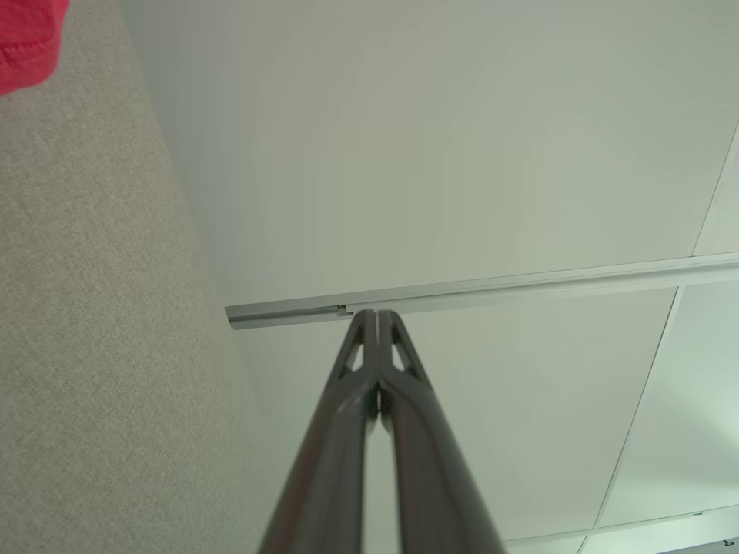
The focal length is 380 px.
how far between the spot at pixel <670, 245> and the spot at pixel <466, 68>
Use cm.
58.6 cm
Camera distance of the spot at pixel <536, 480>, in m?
It's roughly 1.194 m from the lens.
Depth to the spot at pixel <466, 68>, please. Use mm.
The camera is 613 mm from the spot at pixel <466, 68>.
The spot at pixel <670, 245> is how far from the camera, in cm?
Roughly 77.8 cm.
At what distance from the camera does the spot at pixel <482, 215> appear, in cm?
Approximately 73.4 cm.
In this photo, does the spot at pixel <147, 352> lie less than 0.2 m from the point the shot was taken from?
no
